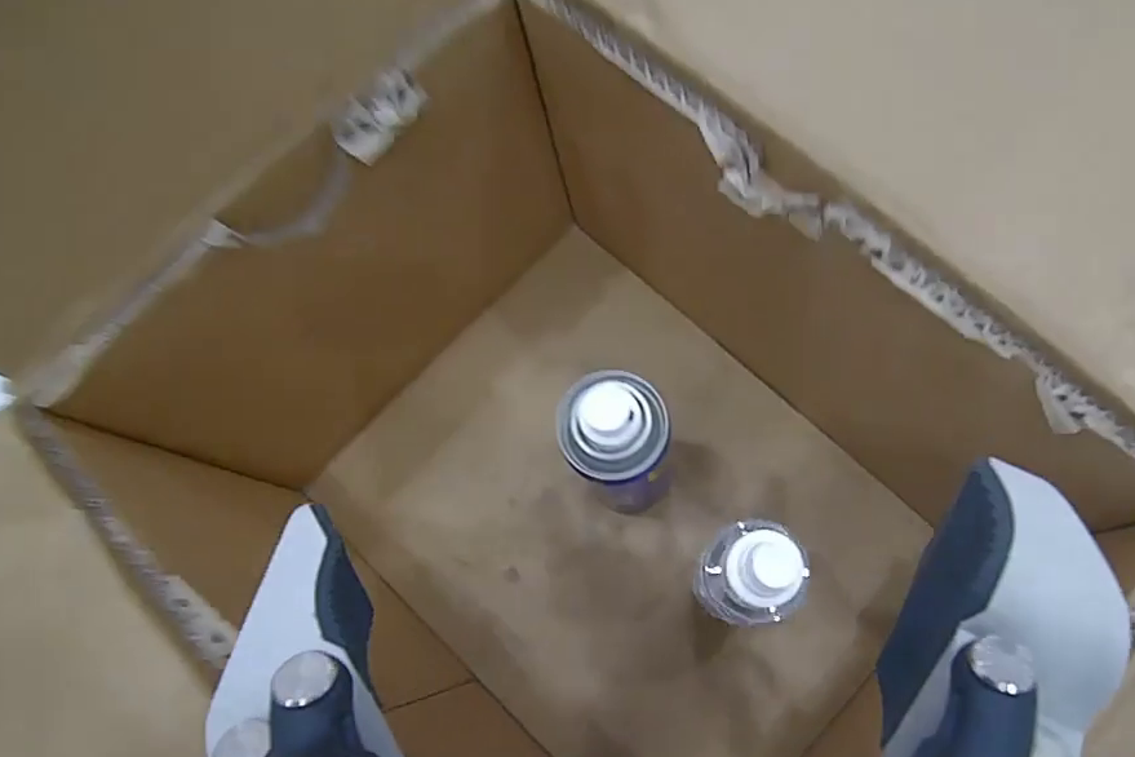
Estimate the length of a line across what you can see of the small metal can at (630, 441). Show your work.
Actual size: about 4.0 cm
Edge pixels: (559, 441), (669, 441)
Apparent size = 669 - 559 = 110 px
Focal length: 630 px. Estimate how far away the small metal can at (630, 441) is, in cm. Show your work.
Distance from the camera = focal length * actual size / apparent size = 630 * 4.0 / 110 = 22.9 cm
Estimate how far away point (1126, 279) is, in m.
0.175
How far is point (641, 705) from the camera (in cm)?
30.8
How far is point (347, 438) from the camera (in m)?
0.344
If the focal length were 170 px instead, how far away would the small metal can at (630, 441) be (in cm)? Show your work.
Distance from the camera = focal length * actual size / apparent size = 170 * 4.0 / 110 = 6.2 cm
